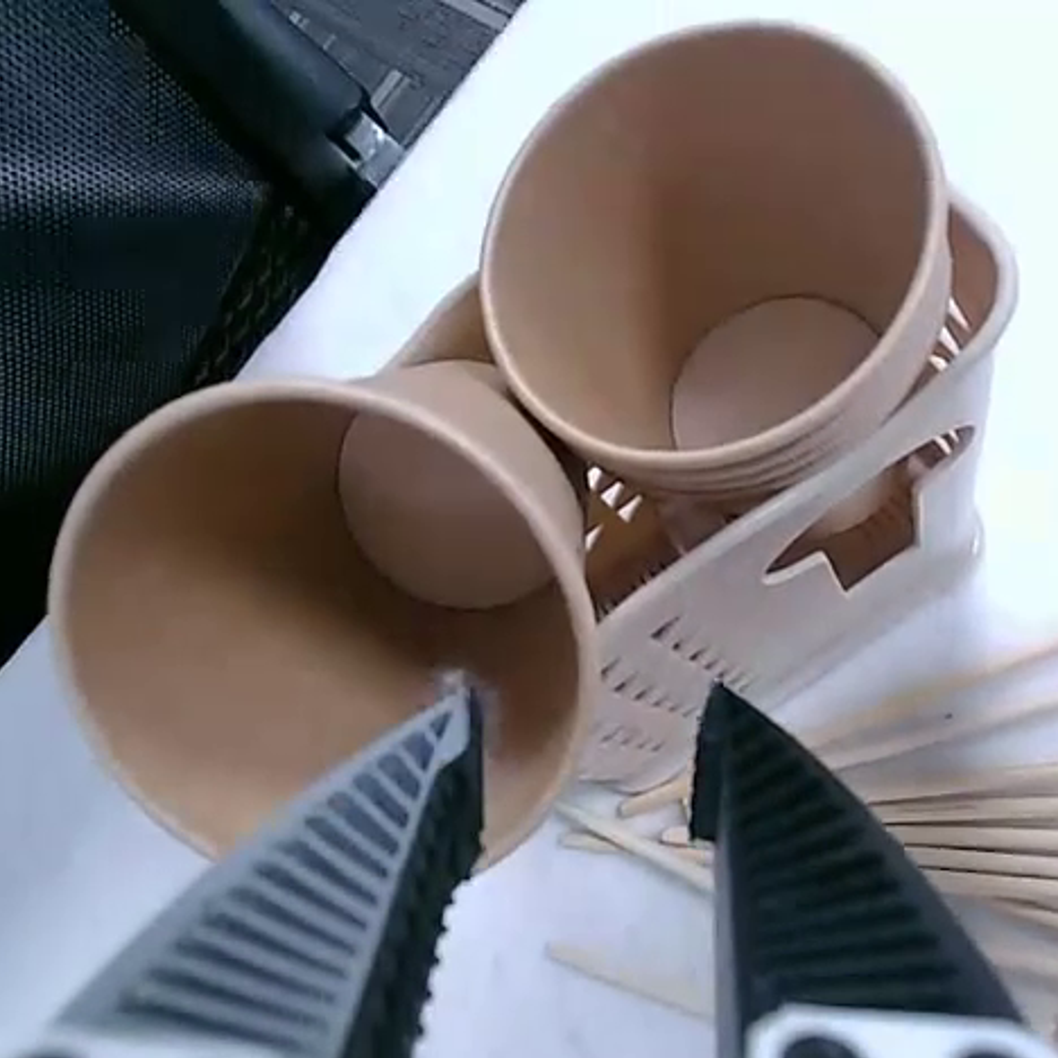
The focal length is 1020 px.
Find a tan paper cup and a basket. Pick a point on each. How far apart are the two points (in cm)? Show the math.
Tan paper cup: at (715, 254), depth ~ 21.0 cm
Basket: at (756, 609), depth ~ 22.3 cm
Gap across the image ~ 7.5 cm
Depth gap = 22.3 - 21.0 = 1.3 cm
Total distance = sqrt(gap across the image**2 + depth gap**2) = sqrt(7.5**2 + 1.3**2) = 7.6 cm
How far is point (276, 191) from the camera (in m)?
0.519
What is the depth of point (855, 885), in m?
0.098
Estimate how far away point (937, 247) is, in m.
0.147
